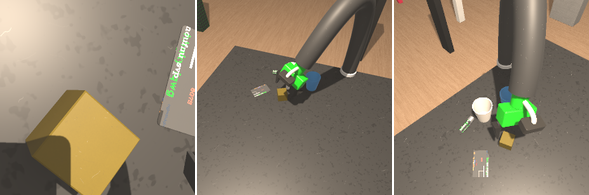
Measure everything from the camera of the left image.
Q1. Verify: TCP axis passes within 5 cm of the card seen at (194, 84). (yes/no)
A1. No.

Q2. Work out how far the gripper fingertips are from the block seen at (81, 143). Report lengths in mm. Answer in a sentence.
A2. The distance from the fingertips to the block seen at (81, 143) is 19 mm.

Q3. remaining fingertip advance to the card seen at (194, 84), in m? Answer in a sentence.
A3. Measured along the approach axis, the fingertips are short of the card seen at (194, 84) by 0.102 m.

